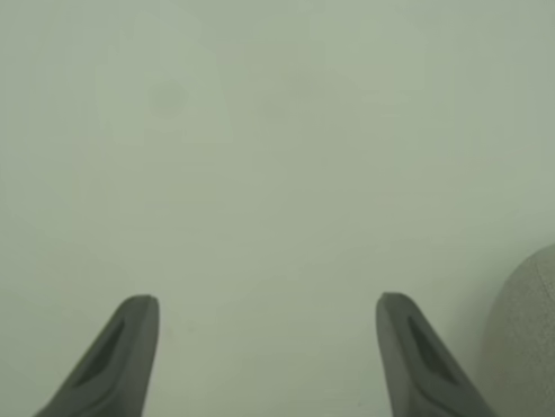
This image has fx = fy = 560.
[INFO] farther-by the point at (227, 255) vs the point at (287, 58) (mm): 84
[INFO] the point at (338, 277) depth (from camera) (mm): 608
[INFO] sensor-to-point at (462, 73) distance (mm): 514
